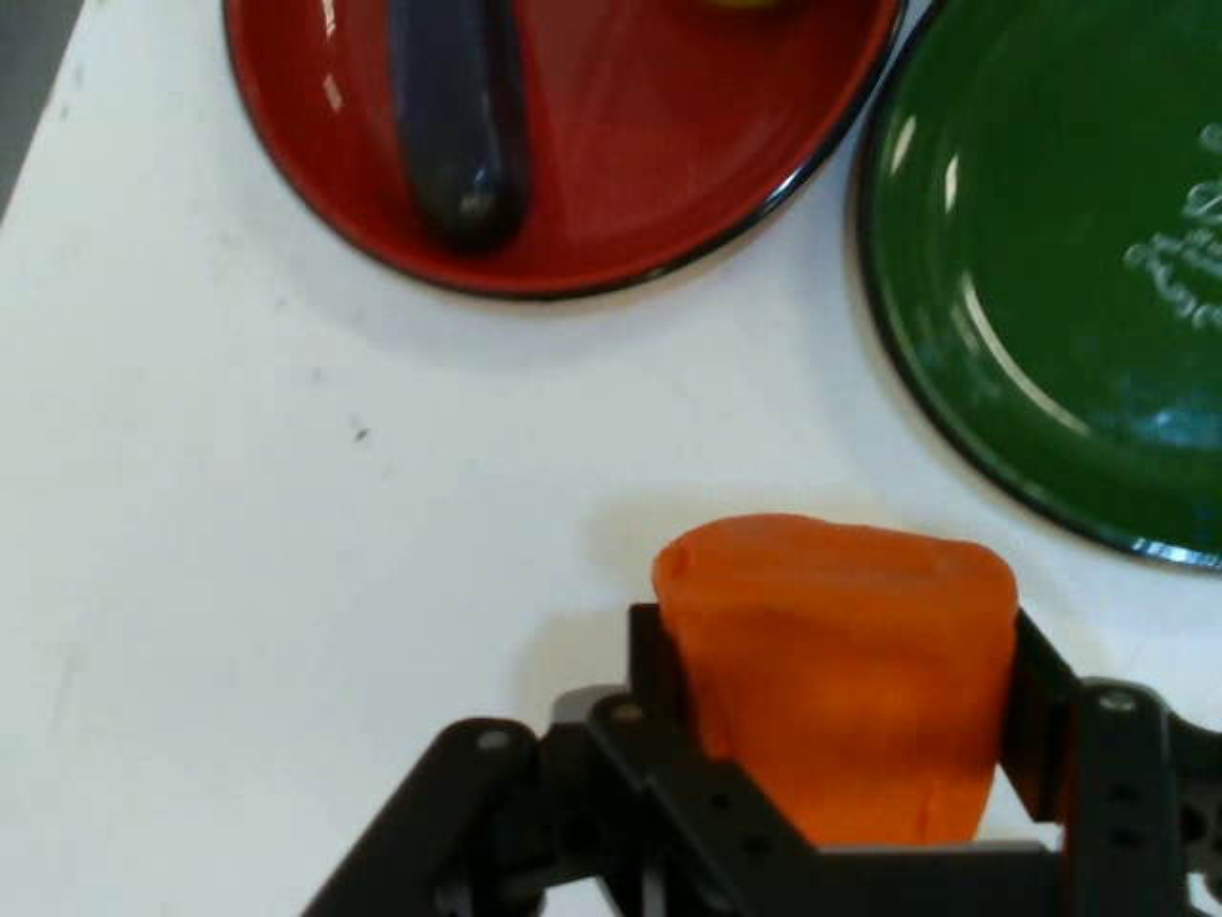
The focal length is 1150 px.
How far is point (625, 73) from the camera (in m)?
0.423
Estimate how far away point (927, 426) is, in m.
0.388
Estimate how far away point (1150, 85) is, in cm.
37.5
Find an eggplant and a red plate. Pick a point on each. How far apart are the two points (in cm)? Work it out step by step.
Eggplant: at (457, 117), depth ≈ 40.7 cm
Red plate: at (631, 174), depth ≈ 41.9 cm
Offset across the image ≈ 6.3 cm
Depth offset = 41.9 - 40.7 = 1.2 cm
Straight-line distance = √(offset across the image² + depth offset²) = √(6.3² + 1.2²) = 6.4 cm
